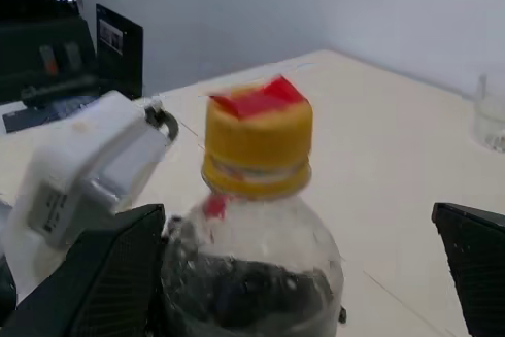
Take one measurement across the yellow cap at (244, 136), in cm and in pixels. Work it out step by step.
Actual size ≈ 2.7 cm
Endpoints: (205, 134), (311, 140)
Apparent size = √((311 − 205)² + (140 − 134)²) = 106 px
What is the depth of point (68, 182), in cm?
10.5
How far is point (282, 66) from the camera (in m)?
0.769
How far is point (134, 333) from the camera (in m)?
0.080
